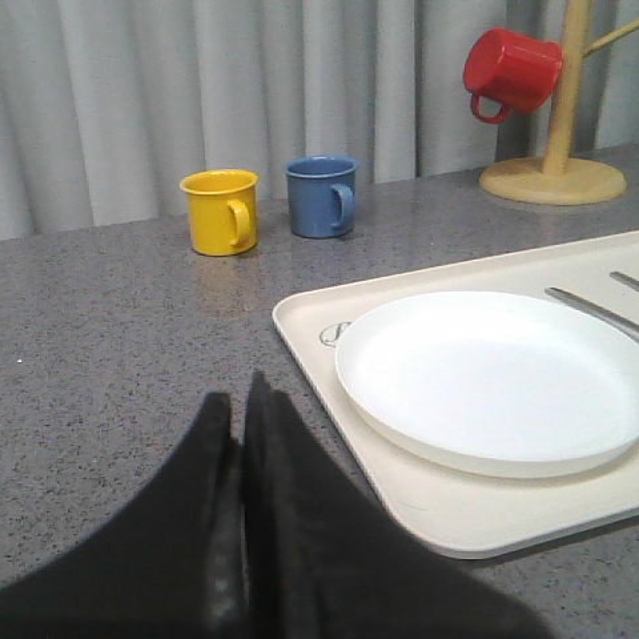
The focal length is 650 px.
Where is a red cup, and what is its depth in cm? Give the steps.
Position in the image: (513, 69)
Edges: (464, 67), (552, 91)
Span in the image = sqrt((552 - 464)**2 + (91 - 67)**2) = 91 px
Real span ~ 9.1 cm
Distance from the camera = focal length * real span / span in the image = 650 * 9.1 / 91 = 65.0 cm
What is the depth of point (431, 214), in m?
0.70
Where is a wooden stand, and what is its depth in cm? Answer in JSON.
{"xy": [555, 179], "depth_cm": 73.4}
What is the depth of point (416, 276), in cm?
54.1
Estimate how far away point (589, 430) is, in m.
0.36
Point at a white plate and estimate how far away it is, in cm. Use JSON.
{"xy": [502, 385], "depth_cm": 40.5}
